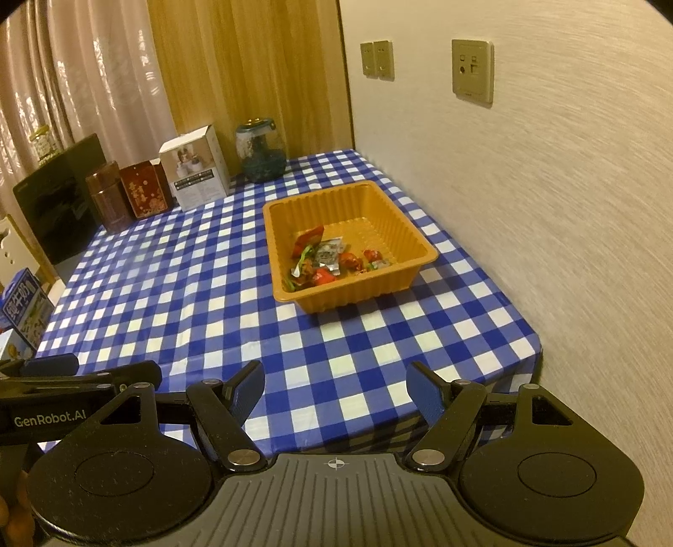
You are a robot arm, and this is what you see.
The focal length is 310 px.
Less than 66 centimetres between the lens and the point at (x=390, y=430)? Yes.
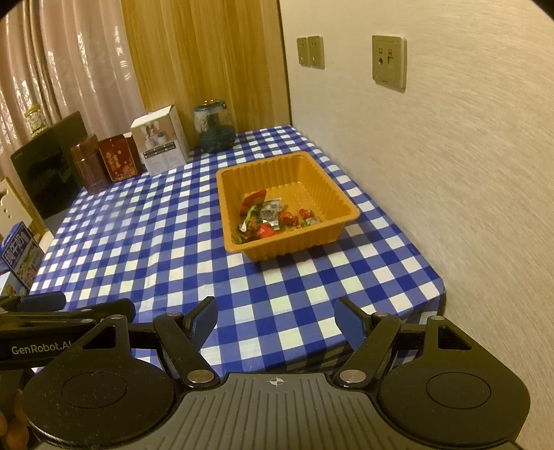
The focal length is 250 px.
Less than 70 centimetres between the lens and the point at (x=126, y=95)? No.
